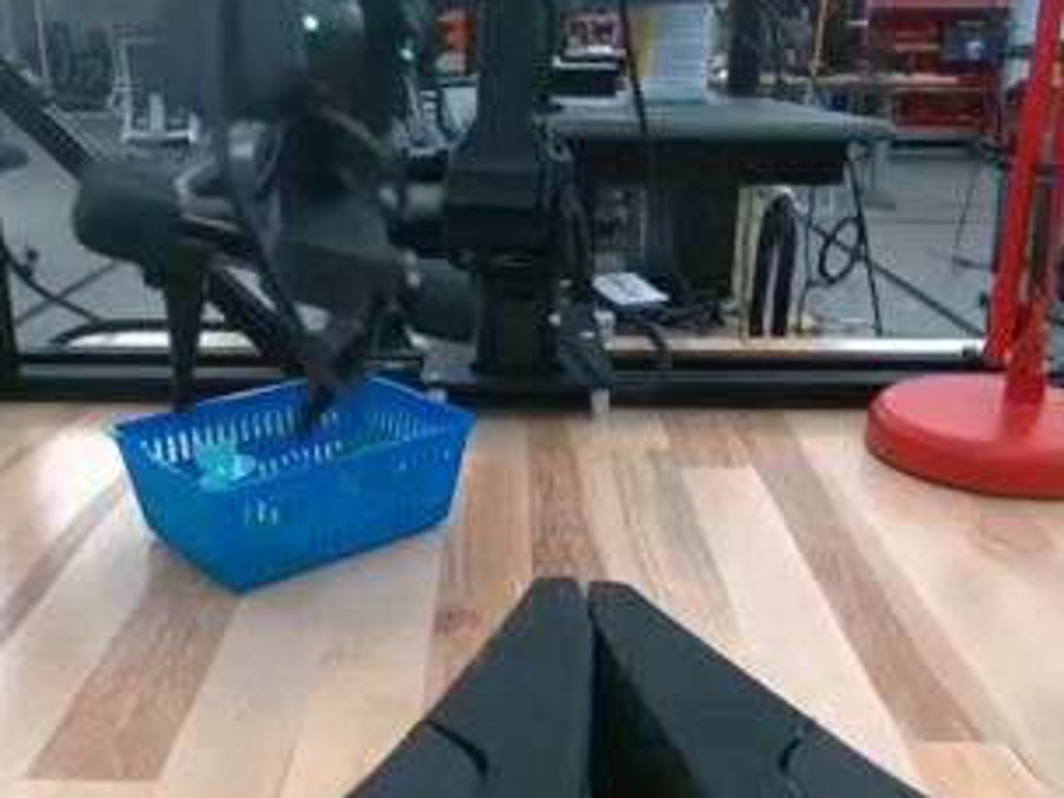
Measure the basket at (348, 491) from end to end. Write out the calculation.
Real size ~ 15.6 cm
Edge pixels: (143, 515), (463, 438)
Size in pixels = sqrt((463 - 143)**2 + (515 - 438)**2) = 329 px
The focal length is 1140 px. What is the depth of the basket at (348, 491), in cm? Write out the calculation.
Distance = focal length * real size / size in pixels = 1140 * 15.6 / 329 = 54.1 cm
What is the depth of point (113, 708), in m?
0.43
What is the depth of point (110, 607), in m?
0.50
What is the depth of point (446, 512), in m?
0.58
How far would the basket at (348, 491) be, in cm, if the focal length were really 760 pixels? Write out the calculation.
Distance = focal length * real size / size in pixels = 760 * 15.6 / 329 = 36.0 cm
